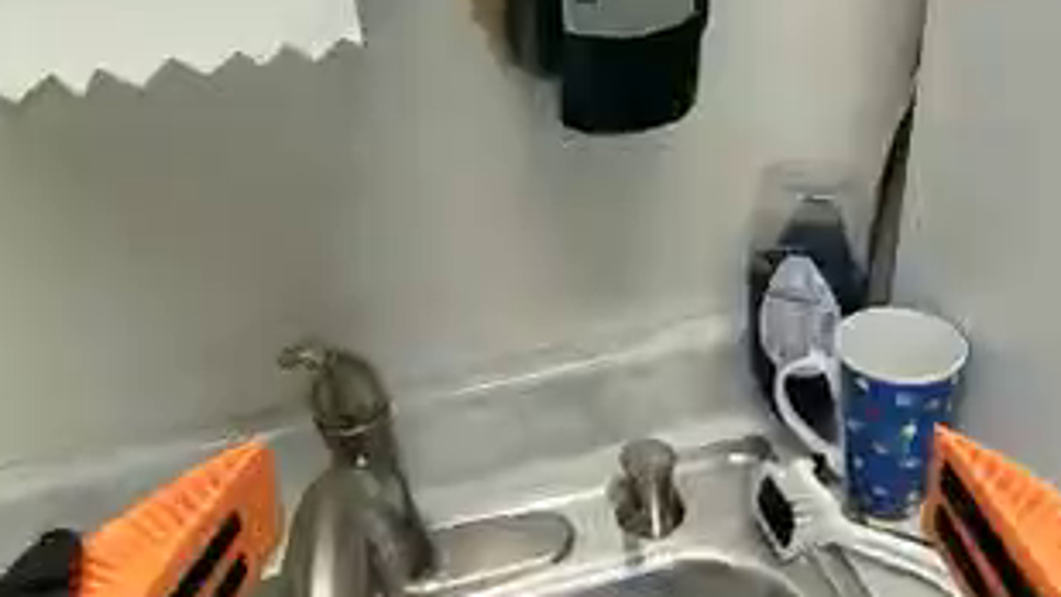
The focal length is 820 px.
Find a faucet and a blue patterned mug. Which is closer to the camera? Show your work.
Faucet: pixel (338, 540), depth ≈ 37.6 cm
Blue patterned mug: pixel (894, 368), depth ≈ 56.0 cm
Comparison: 37.6 < 56.0
Closer to the camera: faucet
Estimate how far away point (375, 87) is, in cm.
53.8
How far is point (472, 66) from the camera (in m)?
0.55
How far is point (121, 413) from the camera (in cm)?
59.9
